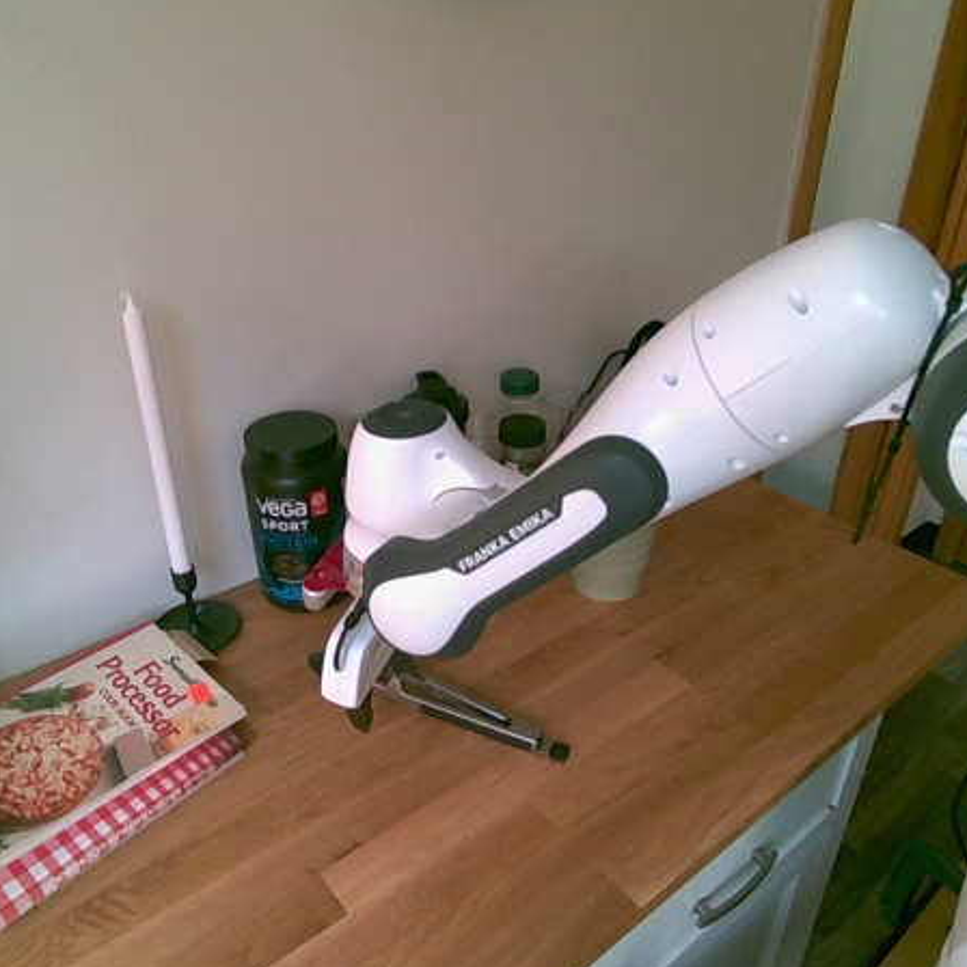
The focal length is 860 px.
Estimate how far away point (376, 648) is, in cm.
77.2
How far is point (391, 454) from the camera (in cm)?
66.8
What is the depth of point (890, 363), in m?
0.443
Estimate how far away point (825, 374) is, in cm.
45.2
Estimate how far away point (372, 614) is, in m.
0.629
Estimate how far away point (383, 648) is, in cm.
78.6
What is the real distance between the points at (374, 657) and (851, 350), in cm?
47.7
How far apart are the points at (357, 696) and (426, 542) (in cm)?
21.6
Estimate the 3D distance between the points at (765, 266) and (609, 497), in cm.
15.4
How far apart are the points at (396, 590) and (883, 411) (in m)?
0.325
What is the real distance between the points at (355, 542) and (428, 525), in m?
0.121
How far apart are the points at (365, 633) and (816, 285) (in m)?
0.453
